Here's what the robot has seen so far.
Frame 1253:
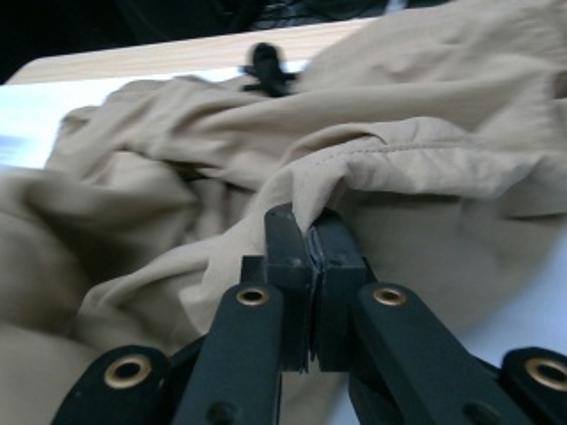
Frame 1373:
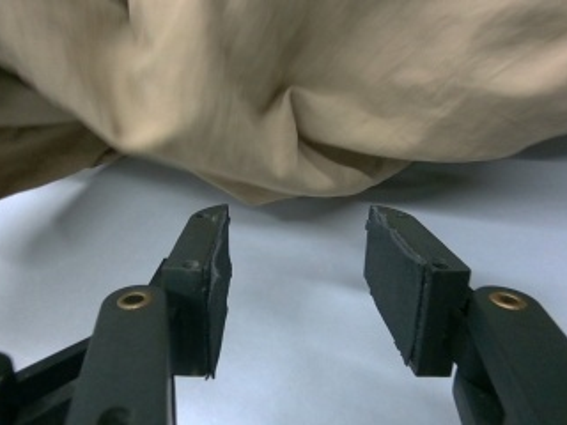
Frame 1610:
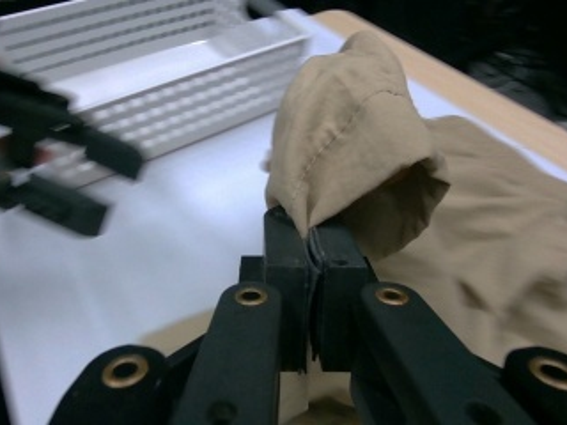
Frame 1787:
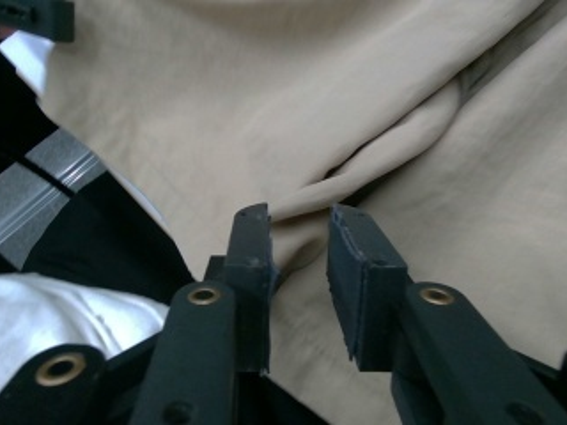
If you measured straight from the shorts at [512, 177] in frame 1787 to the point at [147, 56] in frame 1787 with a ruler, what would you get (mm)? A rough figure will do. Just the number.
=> 228
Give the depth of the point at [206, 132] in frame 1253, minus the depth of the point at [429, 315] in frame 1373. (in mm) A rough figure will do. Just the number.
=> 136
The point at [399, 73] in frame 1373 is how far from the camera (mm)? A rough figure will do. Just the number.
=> 135
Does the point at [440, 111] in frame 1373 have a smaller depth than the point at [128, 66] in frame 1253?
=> yes
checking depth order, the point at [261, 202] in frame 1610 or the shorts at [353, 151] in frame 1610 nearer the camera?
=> shorts at [353, 151] in frame 1610
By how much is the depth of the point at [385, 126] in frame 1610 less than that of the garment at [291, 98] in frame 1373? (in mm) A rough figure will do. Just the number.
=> 50
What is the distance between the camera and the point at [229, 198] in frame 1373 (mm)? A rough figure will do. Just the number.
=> 206
